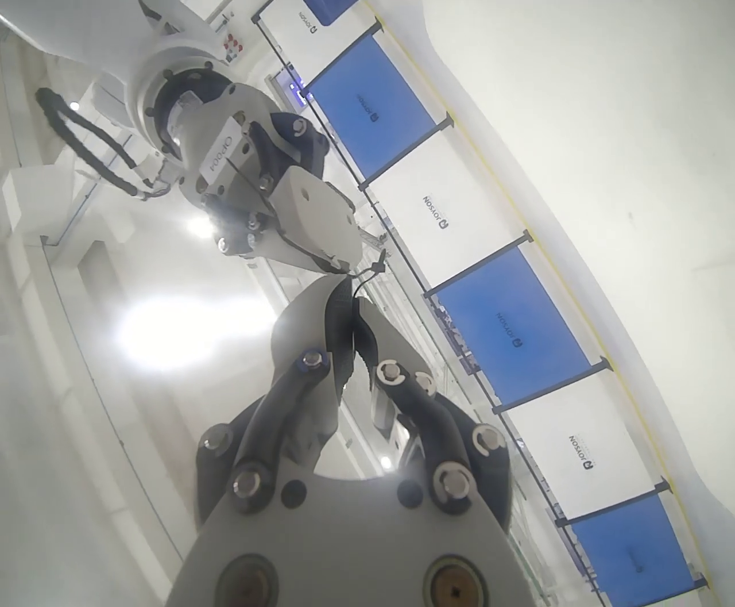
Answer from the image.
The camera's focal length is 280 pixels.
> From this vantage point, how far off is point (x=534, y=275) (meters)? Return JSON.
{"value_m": 2.73}
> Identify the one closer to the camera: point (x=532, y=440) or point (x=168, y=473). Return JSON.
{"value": "point (x=532, y=440)"}
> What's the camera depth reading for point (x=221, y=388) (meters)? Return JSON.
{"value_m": 4.45}
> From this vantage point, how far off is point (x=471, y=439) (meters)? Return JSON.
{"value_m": 0.07}
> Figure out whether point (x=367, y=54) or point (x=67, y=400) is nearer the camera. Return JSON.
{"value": "point (x=367, y=54)"}
